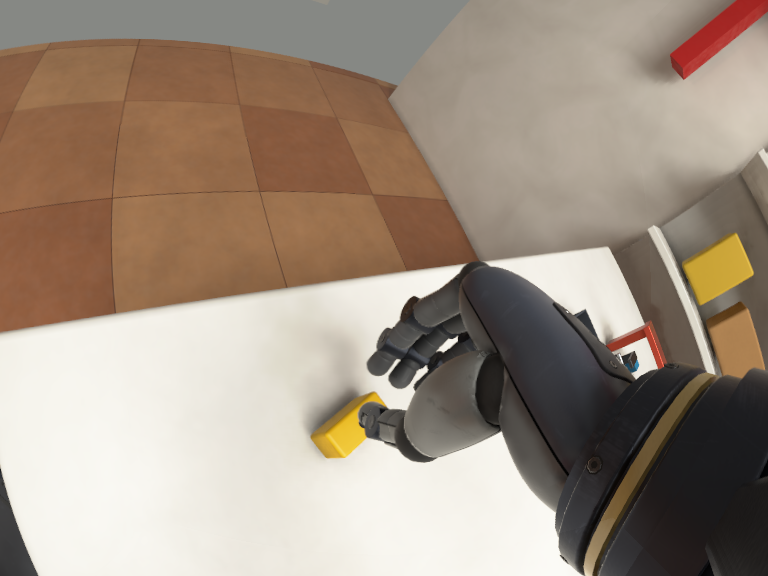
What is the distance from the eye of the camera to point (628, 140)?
3.848ft

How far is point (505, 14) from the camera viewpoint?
1462 mm

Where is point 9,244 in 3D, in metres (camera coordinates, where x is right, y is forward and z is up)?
(-1.224, 0.611, 0.142)

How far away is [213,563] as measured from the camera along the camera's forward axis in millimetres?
155

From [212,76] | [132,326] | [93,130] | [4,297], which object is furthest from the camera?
[212,76]

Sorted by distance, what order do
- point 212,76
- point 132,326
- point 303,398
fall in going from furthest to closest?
point 212,76
point 303,398
point 132,326

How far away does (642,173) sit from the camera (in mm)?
1157

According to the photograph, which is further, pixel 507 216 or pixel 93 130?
pixel 507 216

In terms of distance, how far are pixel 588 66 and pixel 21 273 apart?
2463mm

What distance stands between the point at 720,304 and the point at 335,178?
1.856m

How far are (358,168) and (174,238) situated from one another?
1.026 meters

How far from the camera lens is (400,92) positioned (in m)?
2.211

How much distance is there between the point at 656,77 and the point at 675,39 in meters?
0.248

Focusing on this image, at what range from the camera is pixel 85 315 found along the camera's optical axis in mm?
729

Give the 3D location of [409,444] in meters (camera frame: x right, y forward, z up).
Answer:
(0.010, 0.118, -0.059)

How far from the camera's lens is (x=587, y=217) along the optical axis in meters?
1.410

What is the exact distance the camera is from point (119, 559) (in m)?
0.120

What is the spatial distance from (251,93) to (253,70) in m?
0.274

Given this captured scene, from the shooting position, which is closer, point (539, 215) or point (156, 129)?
point (156, 129)

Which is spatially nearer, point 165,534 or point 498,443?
point 165,534

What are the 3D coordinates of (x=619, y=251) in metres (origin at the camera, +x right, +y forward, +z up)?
(1.094, 1.309, 0.170)

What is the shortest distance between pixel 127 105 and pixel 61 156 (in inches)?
16.38

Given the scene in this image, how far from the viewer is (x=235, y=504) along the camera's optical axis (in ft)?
0.611
